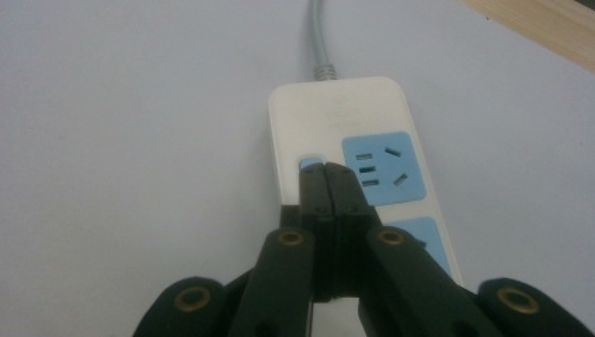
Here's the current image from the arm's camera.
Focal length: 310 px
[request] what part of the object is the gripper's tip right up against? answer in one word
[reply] switch
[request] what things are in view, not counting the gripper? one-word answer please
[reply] power-strip
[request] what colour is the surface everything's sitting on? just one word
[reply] white
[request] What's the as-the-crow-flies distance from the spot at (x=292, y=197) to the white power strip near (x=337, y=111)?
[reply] 4.9 centimeters
